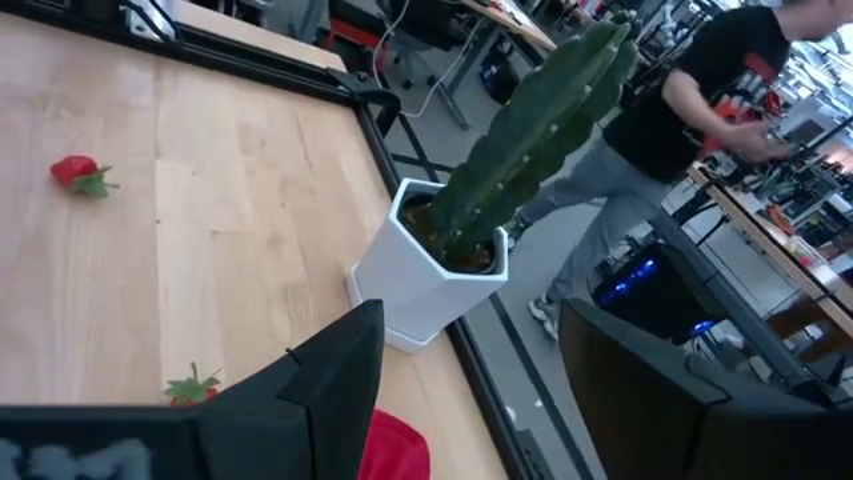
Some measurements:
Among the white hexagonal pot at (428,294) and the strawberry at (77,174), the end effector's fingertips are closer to the white hexagonal pot.
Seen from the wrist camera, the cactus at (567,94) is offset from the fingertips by 3.6 in right.
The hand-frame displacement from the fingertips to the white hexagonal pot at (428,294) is 0.4 in left, 5.0 in down and 10.1 in forward.
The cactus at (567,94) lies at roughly 12.5 in from the camera.
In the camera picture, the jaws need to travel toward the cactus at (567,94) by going up.
